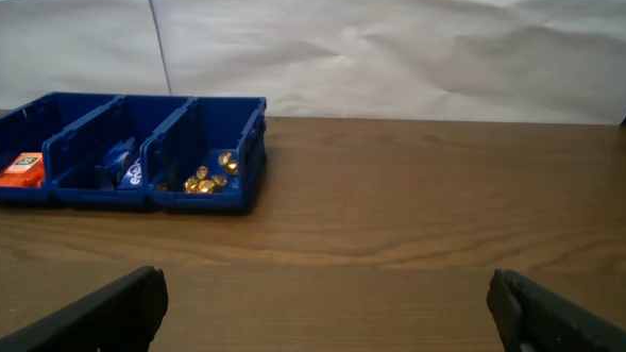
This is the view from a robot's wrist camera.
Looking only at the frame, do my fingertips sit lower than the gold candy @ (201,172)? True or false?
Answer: true
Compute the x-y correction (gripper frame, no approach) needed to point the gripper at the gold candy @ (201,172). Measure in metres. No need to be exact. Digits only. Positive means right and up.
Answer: (-0.16, -0.13)
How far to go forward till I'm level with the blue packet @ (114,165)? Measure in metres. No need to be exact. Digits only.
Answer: 0.27
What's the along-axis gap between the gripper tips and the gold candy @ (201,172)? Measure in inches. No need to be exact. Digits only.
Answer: 11
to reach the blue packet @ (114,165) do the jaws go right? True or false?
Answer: false
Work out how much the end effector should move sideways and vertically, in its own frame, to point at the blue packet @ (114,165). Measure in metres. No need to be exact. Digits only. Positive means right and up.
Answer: (-0.26, -0.12)
